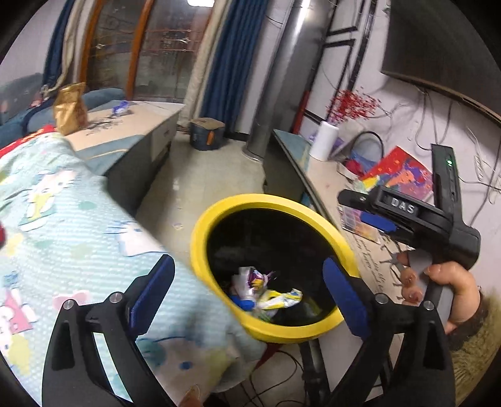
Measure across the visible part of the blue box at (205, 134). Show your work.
True size ≈ 31.5 cm
Opposite edges: (189, 134), (224, 134)
Size in pixels = 224 - 189 = 35 px
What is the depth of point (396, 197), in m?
0.121
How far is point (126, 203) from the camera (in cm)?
71.1
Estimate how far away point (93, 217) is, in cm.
15.4
